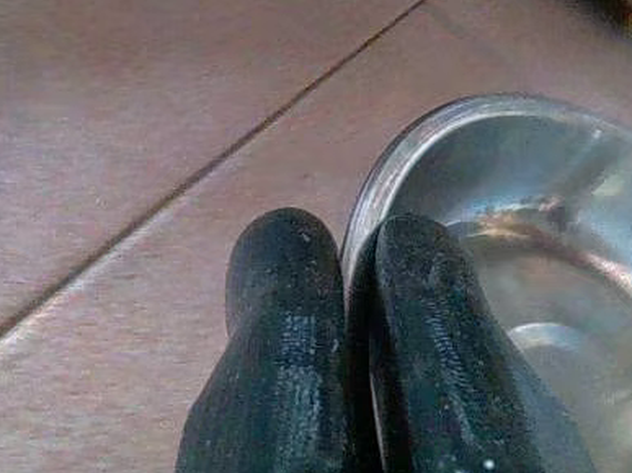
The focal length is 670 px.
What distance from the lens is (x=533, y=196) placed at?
0.174m

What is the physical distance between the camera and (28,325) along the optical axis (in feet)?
0.381

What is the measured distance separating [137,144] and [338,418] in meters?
0.107

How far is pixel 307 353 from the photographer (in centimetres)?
6.6

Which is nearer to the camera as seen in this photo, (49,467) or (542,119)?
(49,467)

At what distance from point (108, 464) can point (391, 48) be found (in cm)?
16.3

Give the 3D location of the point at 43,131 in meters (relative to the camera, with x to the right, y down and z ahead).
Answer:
(-0.059, -0.023, 0.141)

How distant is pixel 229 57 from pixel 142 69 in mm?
27

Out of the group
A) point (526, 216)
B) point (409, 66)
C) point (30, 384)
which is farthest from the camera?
point (409, 66)

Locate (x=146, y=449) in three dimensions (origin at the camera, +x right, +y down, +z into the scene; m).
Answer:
(-0.029, 0.037, 0.113)

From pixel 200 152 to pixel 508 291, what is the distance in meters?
0.084

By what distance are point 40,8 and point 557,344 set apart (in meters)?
0.156

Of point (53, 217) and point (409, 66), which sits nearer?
point (53, 217)

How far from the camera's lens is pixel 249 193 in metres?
0.156

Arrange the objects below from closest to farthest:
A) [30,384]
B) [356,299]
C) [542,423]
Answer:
[542,423] → [356,299] → [30,384]

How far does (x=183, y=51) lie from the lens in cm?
17.5

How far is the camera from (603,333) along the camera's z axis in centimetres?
17.8

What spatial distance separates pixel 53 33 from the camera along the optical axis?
15.8 cm

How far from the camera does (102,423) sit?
0.112 metres

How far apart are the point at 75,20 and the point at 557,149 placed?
0.127 meters

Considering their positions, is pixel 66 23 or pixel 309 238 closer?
pixel 309 238

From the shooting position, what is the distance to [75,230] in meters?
0.131

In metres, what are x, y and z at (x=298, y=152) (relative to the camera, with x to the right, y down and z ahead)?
(-0.005, -0.022, 0.170)
